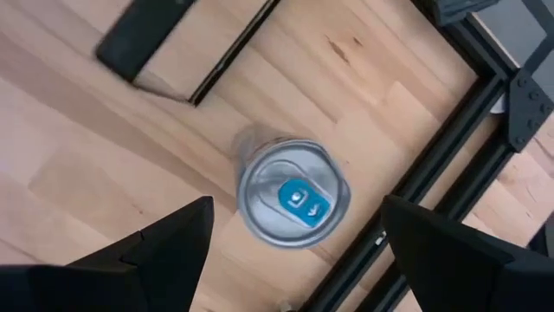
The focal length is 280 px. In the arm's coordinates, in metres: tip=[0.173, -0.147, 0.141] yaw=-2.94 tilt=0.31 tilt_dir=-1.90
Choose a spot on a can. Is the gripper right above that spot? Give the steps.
Can: at (293, 189)
Where the gripper would land: (293, 196)
Error right in the image ≈ 0.001 m
Error up in the image ≈ 0.003 m
Image right, in the arm's axes = (cos(yaw), sin(yaw)) = (cos(-2.94), sin(-2.94)) = (-0.980, -0.200)
Image up, in the arm's axes = (-sin(yaw), cos(yaw)) = (0.200, -0.980)
Move = error right × image right + error up × image up = 0.001 × (-0.980, -0.200) + 0.003 × (0.200, -0.980) = (0.000, -0.003) m
New position = tip + move = (0.173, -0.147) + (0.000, -0.003) = (0.173, -0.150) m
Distance to move = √(0.000² + (-0.003)²) = 0.003 m
Lined up (within 0.02 m)? 0.003 < 0.02, so yes
